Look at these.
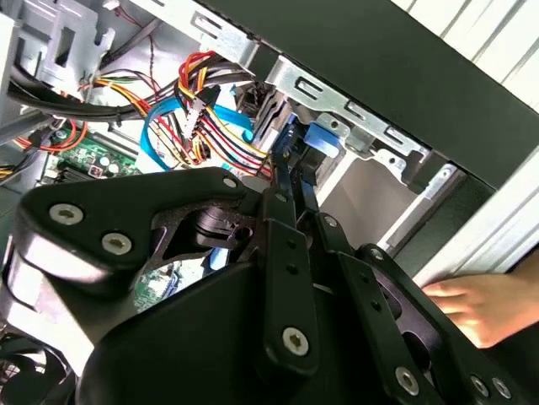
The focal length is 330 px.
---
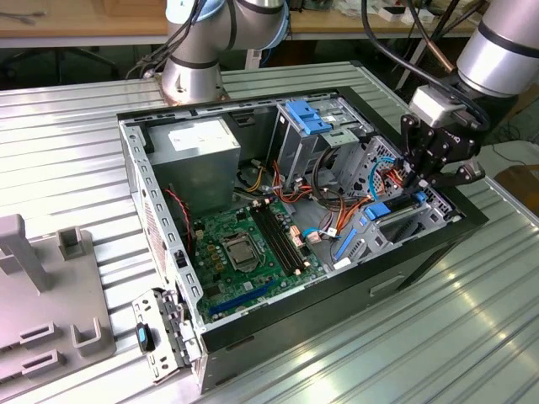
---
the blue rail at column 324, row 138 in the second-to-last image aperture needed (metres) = 0.011
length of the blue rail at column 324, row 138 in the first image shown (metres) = 0.018
